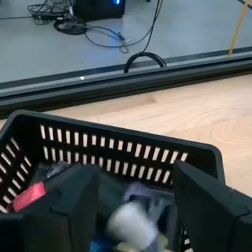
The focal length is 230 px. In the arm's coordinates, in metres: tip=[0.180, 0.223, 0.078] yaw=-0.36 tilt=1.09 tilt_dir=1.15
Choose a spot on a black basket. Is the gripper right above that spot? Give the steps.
Black basket: at (119, 150)
Going straight down, the gripper lands at: (121, 211)
Error right in the image ~ -0.002 m
Error up in the image ~ 0.045 m
Image right, in the arm's axes = (cos(yaw), sin(yaw)) = (cos(-0.36), sin(-0.36)) = (0.936, -0.352)
Image up, in the arm's axes = (-sin(yaw), cos(yaw)) = (0.352, 0.936)
Move = error right * image right + error up * image up = -0.002 * (0.936, -0.352) + 0.045 * (0.352, 0.936) = (0.014, 0.043) m
Target = tip + move = (0.180, 0.223) + (0.014, 0.043) = (0.194, 0.266) m
Distance to move = sqrt(0.014**2 + 0.043**2) = 0.045 m
Lined up (within 0.02 m)? 0.045 >= 0.02, so no
